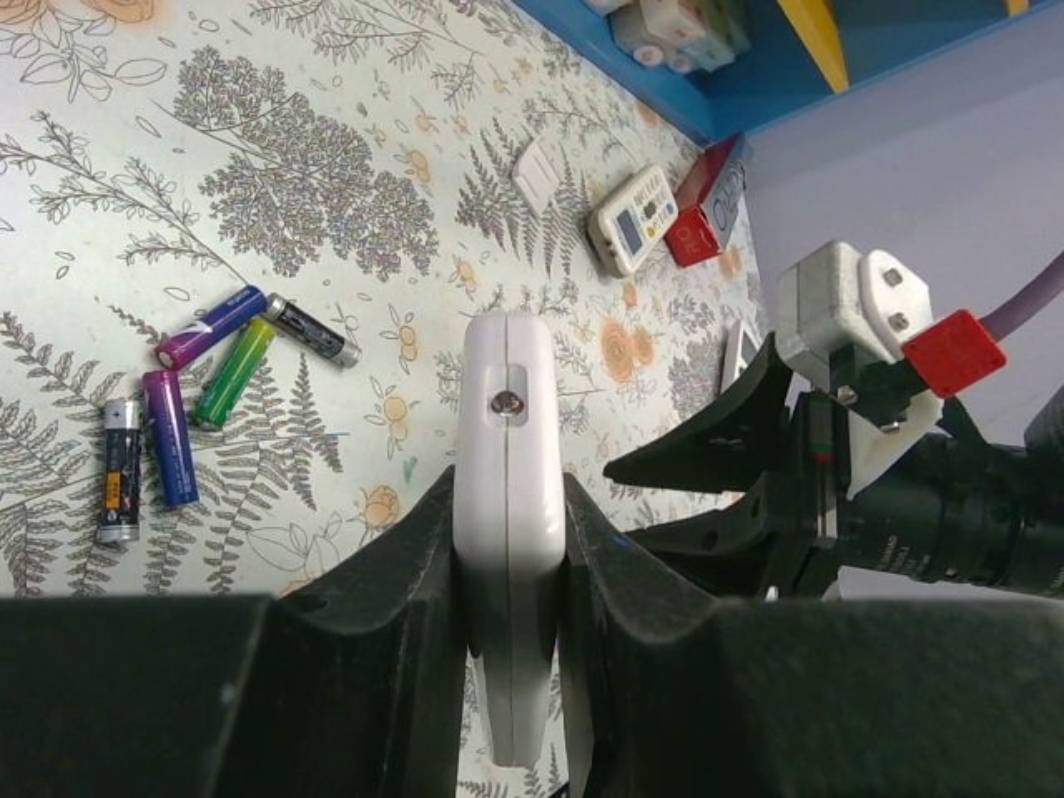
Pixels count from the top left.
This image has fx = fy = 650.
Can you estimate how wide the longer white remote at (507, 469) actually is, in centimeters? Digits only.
1.6
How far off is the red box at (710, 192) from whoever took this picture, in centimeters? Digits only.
54.7
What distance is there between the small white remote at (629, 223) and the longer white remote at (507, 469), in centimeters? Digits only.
39.2
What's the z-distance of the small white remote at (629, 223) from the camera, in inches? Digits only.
18.1
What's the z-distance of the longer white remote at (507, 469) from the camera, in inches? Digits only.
4.0
